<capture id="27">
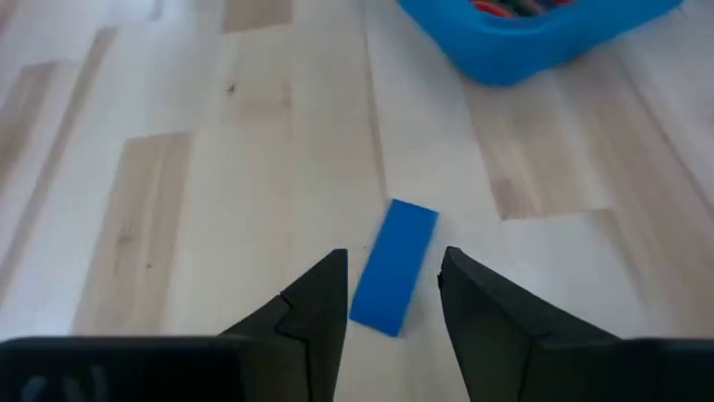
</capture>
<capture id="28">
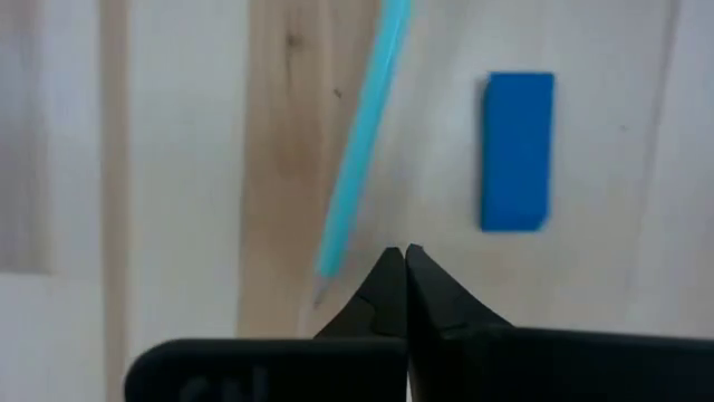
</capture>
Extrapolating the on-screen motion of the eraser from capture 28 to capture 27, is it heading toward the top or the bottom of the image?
The bottom.

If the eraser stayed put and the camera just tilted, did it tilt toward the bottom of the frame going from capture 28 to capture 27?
No.

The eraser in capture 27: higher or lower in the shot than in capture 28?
Lower.

